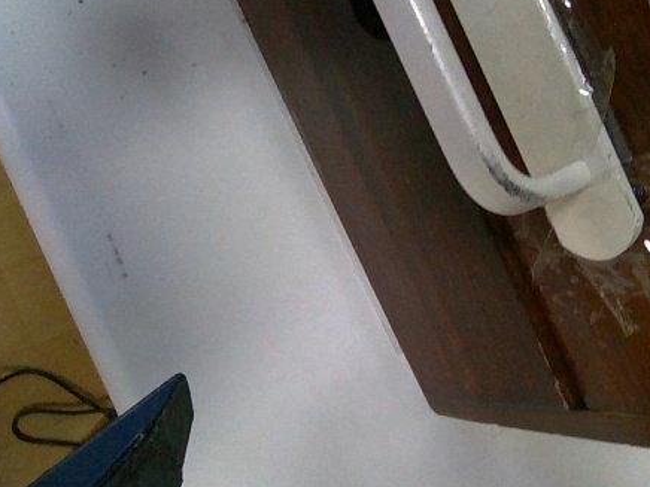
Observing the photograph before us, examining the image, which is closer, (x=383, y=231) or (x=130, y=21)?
(x=383, y=231)

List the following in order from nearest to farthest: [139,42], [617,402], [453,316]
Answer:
[617,402]
[453,316]
[139,42]

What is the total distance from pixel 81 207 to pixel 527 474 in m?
0.269

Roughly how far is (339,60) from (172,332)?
14.0 centimetres

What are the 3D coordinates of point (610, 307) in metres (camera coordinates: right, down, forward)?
(0.084, 0.019, 0.167)

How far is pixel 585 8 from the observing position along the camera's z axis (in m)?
0.140

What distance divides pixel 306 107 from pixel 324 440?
160 mm

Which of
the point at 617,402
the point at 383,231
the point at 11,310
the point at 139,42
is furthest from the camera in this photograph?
the point at 11,310

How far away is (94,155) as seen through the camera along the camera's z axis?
276 millimetres

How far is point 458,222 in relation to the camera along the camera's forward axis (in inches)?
8.34

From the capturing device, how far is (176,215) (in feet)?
0.927

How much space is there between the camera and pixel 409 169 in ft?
0.738

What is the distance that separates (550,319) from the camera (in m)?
0.194

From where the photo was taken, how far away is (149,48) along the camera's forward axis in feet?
0.964

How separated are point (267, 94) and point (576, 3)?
0.191 m

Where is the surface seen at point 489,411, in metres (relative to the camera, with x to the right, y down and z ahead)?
(0.071, 0.073, 0.250)

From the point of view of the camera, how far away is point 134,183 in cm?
27.9

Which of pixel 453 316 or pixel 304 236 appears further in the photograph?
pixel 304 236

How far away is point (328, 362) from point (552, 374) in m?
0.124

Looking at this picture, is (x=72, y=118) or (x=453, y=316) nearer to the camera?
(x=453, y=316)

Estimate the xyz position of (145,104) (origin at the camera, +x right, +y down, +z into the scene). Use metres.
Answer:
(-0.084, -0.065, 0.288)

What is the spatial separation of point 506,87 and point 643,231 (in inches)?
2.15

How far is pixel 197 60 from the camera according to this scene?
301 millimetres
